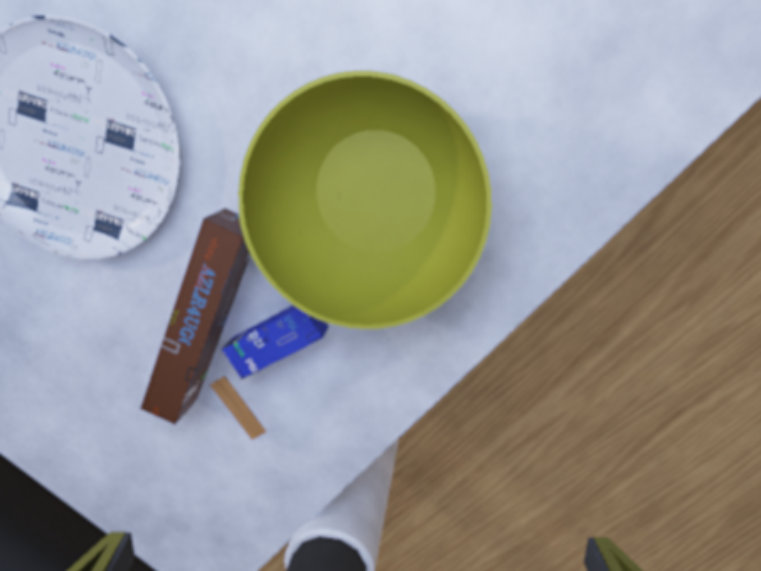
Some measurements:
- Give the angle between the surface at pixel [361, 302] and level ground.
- ~70 degrees
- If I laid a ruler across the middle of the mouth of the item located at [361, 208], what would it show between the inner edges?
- ~17.0 cm
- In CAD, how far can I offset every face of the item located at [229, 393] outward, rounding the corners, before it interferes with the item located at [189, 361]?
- ~0.7 cm
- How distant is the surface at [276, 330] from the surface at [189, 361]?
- ~7.7 cm
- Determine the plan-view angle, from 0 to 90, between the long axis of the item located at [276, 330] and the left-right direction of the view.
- ~30 degrees
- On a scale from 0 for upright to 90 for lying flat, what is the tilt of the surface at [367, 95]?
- ~31 degrees
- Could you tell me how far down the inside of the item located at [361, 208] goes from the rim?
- ~7.5 cm
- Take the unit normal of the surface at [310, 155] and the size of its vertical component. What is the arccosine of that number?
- ~43 degrees
